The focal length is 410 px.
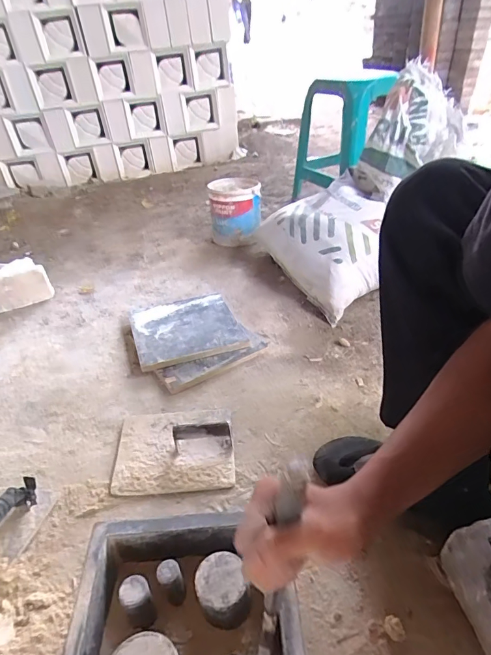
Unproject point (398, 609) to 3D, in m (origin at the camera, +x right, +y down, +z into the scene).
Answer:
(0.194, 0.358, 0.524)

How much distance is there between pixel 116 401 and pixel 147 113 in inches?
72.74

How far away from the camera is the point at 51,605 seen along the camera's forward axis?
21.41 inches

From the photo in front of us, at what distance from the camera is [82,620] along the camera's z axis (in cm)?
43.3

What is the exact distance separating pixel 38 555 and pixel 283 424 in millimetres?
433

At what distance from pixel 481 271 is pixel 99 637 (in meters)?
0.55

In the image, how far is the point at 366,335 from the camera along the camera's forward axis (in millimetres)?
974

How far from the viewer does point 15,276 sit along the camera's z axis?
1.07 metres

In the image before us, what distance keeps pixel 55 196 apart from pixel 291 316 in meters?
1.40

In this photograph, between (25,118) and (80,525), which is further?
(25,118)

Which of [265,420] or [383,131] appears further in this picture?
[383,131]

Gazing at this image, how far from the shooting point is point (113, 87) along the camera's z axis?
1.98 metres

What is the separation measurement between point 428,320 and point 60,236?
1.47m

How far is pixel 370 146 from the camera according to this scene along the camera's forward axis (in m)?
1.04

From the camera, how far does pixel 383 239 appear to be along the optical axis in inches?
20.90

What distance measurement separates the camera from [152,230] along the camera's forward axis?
1.56 meters

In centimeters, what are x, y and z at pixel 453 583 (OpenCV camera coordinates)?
(26.1, 32.1, 51.8)

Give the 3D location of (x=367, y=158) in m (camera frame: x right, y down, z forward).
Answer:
(0.310, -0.429, 1.049)

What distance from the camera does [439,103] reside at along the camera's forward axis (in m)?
1.03

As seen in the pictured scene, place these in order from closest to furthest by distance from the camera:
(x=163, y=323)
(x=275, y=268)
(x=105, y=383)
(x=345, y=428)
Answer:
1. (x=345, y=428)
2. (x=105, y=383)
3. (x=163, y=323)
4. (x=275, y=268)

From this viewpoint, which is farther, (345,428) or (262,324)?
(262,324)

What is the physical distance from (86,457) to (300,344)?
51.5 cm

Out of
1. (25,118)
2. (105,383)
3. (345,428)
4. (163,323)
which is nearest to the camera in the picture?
(345,428)
